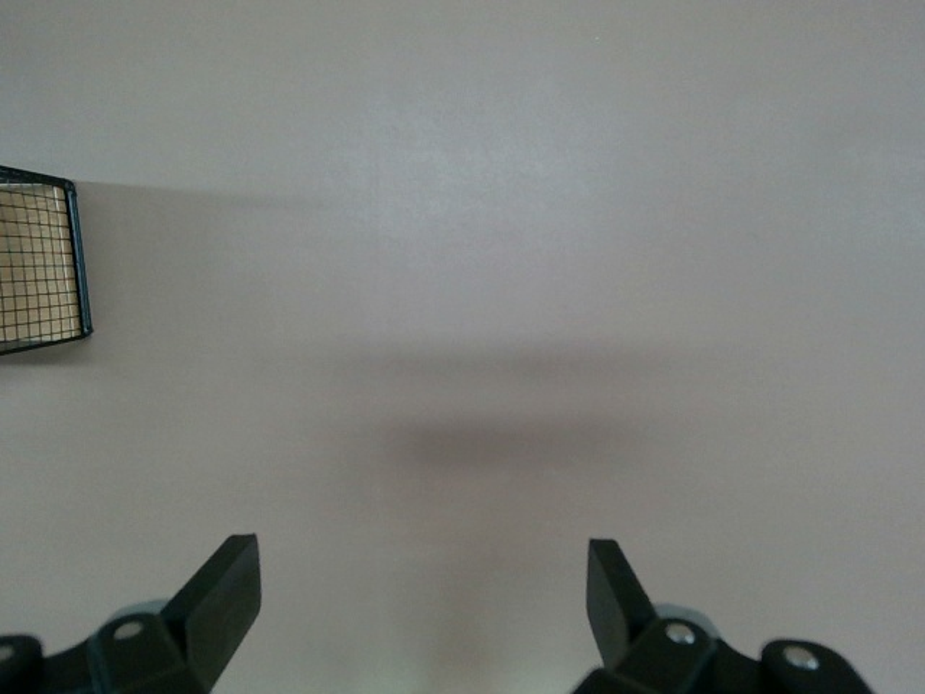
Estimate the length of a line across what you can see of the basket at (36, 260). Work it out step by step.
Physical span ≈ 16.2 cm
Opposite edges: (46, 175), (46, 344)
Span in the image = 344 - 175 = 169 px
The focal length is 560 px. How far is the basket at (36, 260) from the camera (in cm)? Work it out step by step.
Distance = focal length * physical span / span in the image = 560 * 16.2 / 169 = 53.7 cm
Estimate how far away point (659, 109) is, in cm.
53.6
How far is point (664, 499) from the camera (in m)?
0.59
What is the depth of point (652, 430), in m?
0.58
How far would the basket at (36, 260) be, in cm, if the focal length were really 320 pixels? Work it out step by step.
Distance = focal length * physical span / span in the image = 320 * 16.2 / 169 = 30.7 cm
